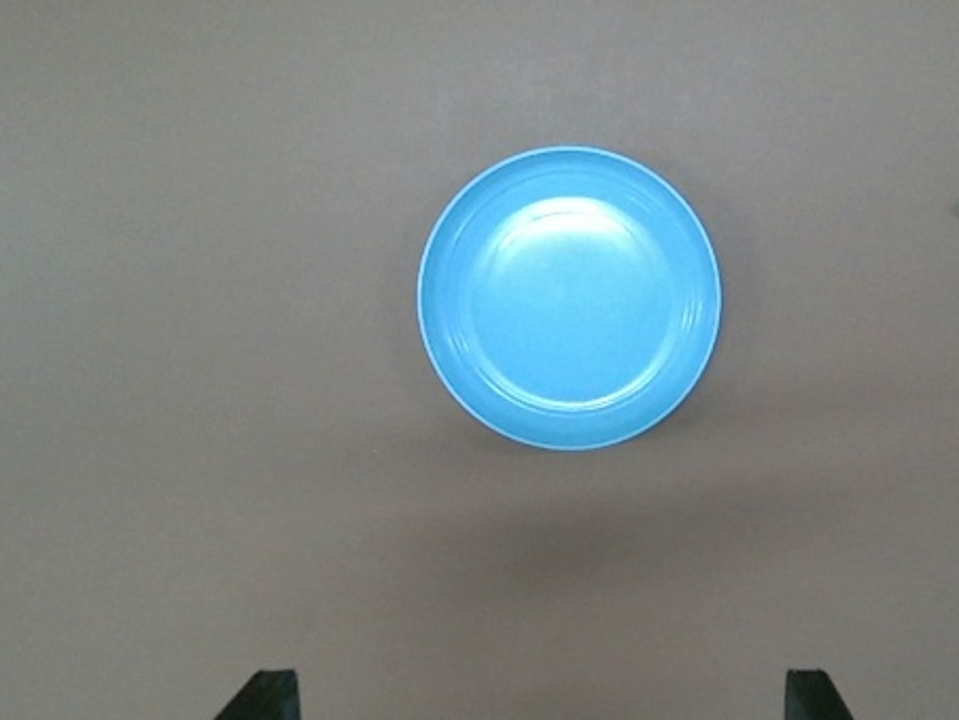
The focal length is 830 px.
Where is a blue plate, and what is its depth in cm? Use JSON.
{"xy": [569, 270], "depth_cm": 55.3}
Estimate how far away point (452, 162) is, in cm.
54.6
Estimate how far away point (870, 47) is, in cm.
53.4
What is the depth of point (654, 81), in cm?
53.8
